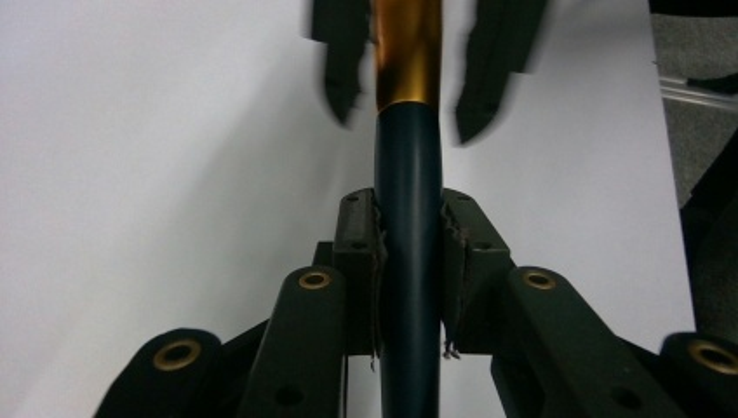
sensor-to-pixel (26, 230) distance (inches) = 7.6
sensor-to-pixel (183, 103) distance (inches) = 9.4
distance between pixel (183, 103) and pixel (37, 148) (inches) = 3.4
